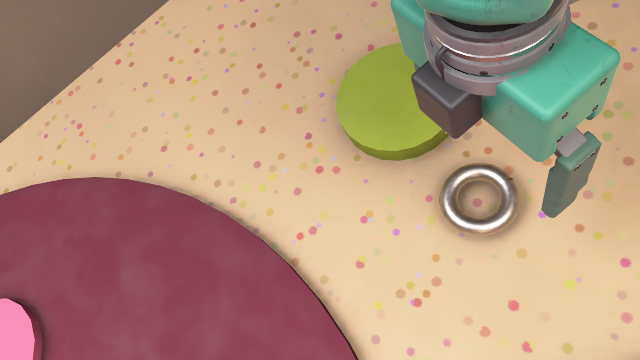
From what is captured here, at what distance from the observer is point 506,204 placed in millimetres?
439

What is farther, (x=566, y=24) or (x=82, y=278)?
(x=82, y=278)

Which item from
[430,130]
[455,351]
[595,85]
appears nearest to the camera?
[595,85]

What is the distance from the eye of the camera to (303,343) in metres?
0.442

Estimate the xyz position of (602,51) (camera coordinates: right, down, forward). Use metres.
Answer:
(0.127, -0.058, 0.237)

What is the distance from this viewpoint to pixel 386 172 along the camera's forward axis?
1.644 ft

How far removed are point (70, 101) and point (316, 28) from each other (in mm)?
333

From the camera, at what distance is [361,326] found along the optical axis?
0.453m

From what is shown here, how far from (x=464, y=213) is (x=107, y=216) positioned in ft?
1.201

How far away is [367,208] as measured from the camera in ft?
1.617

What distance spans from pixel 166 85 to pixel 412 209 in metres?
0.341

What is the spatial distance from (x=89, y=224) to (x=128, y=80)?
19.7 cm

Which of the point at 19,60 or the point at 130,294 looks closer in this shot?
the point at 130,294

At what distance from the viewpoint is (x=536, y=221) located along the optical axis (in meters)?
0.442

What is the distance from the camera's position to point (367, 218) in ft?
1.605

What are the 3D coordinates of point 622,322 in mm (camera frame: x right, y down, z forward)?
(228, 107, 395)

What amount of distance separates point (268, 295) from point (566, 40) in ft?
1.059

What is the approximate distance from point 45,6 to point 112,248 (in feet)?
3.356

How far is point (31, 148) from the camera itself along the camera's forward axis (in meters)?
0.662

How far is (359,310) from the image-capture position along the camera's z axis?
459 millimetres

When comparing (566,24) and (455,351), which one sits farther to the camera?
(455,351)

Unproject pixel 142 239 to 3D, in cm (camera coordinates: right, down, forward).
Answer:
(-18.0, 6.0, 53.3)

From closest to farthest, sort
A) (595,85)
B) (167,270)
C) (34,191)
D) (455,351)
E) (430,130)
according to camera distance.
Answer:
1. (595,85)
2. (455,351)
3. (430,130)
4. (167,270)
5. (34,191)
